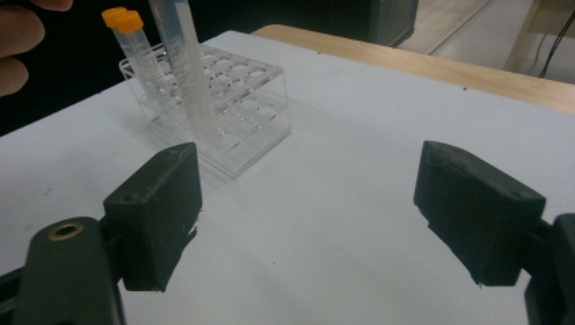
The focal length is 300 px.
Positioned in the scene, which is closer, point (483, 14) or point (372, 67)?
point (372, 67)

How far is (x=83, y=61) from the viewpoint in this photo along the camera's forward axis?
554 millimetres

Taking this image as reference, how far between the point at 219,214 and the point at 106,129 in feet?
0.678

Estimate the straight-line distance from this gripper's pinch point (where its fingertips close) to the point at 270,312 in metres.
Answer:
0.110

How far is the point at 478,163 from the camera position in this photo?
0.262ft

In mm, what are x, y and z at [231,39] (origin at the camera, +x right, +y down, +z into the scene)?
(-95, -208, 500)

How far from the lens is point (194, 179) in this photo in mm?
92

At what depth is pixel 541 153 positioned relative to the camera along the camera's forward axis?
0.247 meters

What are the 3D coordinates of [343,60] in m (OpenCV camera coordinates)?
(0.078, -0.141, 0.406)

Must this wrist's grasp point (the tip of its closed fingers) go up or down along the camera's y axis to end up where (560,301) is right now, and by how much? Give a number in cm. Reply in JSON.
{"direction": "down", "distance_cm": 2.2}

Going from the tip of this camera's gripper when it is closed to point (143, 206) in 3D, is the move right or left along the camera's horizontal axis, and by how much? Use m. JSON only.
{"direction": "left", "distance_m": 0.041}

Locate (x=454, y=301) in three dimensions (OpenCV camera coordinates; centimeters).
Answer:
(9.9, 8.2, 17.3)

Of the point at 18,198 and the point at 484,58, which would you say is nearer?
the point at 18,198

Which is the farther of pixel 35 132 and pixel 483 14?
pixel 483 14

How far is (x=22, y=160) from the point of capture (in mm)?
316

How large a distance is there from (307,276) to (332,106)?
19.8cm

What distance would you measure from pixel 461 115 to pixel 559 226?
0.268m

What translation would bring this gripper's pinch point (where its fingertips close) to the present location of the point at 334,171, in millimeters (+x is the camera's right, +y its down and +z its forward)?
(32, 1, 147)

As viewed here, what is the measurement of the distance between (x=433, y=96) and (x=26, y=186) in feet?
1.400

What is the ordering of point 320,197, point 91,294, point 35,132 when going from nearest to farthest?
point 91,294 < point 320,197 < point 35,132

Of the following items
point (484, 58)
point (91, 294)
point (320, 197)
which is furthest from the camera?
point (484, 58)

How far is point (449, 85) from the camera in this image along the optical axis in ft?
1.092

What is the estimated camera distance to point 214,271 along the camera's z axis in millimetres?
203

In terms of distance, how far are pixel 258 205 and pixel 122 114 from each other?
238 mm

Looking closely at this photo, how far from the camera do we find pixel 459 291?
17.7 centimetres

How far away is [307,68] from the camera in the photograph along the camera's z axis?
1.313ft
